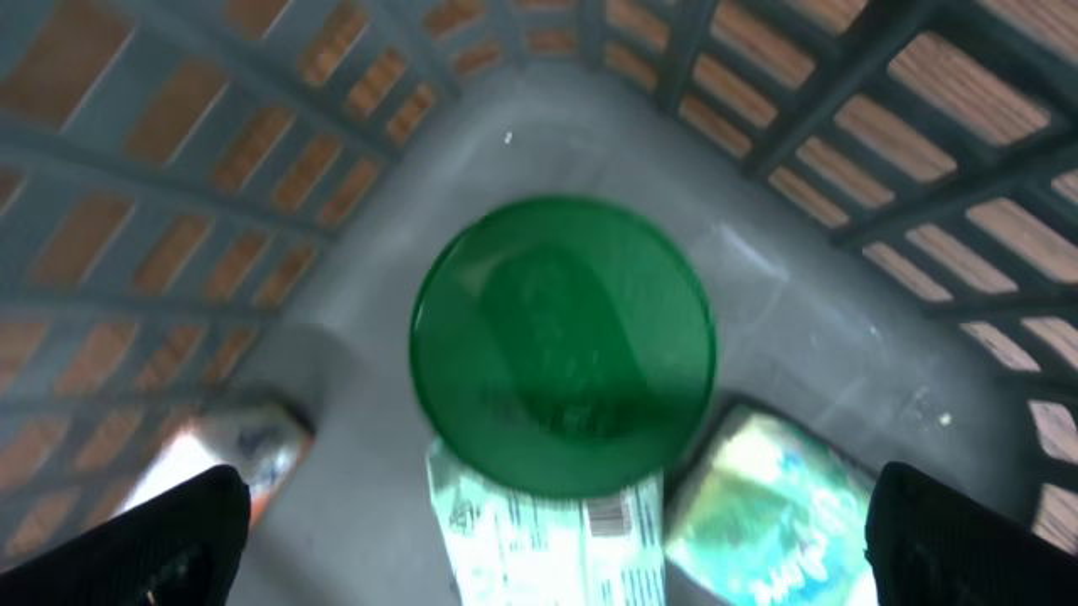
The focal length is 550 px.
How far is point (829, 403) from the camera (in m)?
0.181
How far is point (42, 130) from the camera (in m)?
0.100
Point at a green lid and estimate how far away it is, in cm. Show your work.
Location: (566, 344)
Edge pixels: (417, 298), (710, 396)
Span in the image = sqrt((710 - 417)^2 + (396 - 298)^2) = 309 px
True span: about 6.4 cm
Depth = focal length * true span / span in the image = 550 * 6.4 / 309 = 11.4 cm
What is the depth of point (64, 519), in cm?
18.2
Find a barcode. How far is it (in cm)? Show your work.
Location: (608, 512)
Edge pixels: (587, 521), (627, 514)
Span in the image = sqrt((627 - 587)^2 + (521 - 514)^2) = 41 px
True span: about 1.3 cm
Depth = focal length * true span / span in the image = 550 * 1.3 / 41 = 17.4 cm
